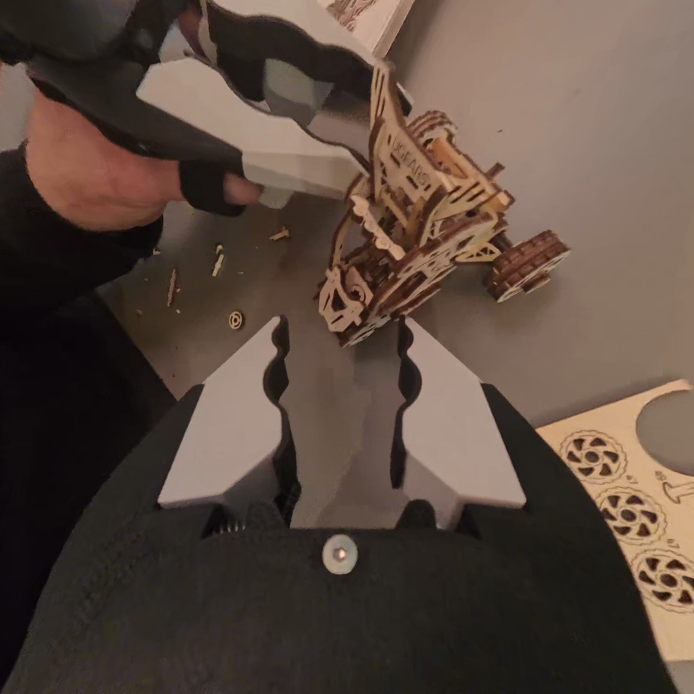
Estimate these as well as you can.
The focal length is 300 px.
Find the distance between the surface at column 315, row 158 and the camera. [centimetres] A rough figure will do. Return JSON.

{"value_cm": 12}

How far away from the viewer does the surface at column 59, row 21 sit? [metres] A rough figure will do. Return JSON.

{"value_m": 0.10}

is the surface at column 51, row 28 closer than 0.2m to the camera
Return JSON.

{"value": true}

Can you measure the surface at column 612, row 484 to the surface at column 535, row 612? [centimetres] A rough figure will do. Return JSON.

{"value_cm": 11}

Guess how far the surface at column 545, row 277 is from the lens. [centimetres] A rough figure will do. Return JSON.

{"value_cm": 13}

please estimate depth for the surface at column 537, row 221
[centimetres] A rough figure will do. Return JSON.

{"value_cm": 14}

